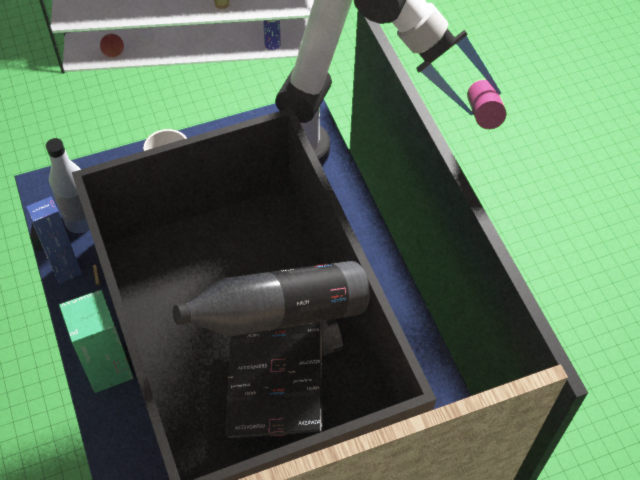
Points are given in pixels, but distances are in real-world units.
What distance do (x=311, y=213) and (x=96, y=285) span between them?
1.361ft

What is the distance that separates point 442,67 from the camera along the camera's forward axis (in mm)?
3133

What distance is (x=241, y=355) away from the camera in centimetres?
162.0

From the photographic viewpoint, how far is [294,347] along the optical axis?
63.30 inches

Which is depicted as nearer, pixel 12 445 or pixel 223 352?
pixel 223 352

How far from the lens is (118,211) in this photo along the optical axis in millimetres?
1761

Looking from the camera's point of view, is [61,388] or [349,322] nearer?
[349,322]

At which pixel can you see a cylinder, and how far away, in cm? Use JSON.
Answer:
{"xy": [486, 105], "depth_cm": 158.4}

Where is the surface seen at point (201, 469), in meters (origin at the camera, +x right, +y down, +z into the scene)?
(-0.194, 0.376, 1.592)

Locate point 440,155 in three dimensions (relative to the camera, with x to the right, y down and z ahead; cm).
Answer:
(21.1, -14.8, 170.0)

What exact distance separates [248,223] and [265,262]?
94mm

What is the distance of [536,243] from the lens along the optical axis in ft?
9.095

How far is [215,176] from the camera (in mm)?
1786

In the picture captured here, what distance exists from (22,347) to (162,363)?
102.4cm

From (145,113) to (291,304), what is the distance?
1.700 metres

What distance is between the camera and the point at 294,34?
3.191 metres

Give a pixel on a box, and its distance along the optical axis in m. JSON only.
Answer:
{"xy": [54, 239], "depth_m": 1.674}

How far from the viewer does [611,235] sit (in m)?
2.790

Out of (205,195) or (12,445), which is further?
(12,445)
